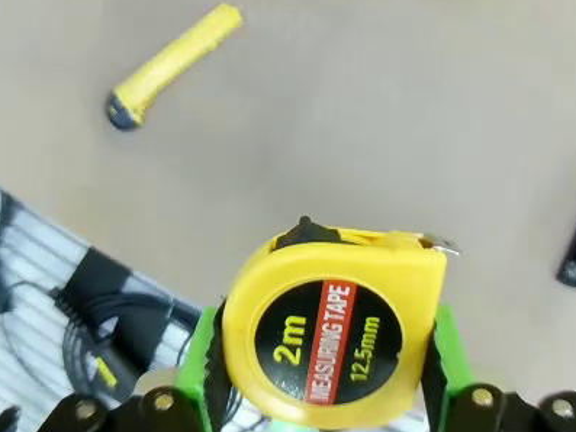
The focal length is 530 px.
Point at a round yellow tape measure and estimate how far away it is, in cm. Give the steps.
Position in the image: (332, 328)
Opposite edges: (226, 301), (426, 344)
Apparent size = √((426 − 226)² + (344 − 301)²) = 205 px
Physical size ≈ 5.3 cm
Depth = focal length × physical size / apparent size = 530 × 5.3 / 205 = 13.7 cm
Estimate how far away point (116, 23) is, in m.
0.440
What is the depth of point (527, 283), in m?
0.461
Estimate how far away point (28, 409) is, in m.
0.624
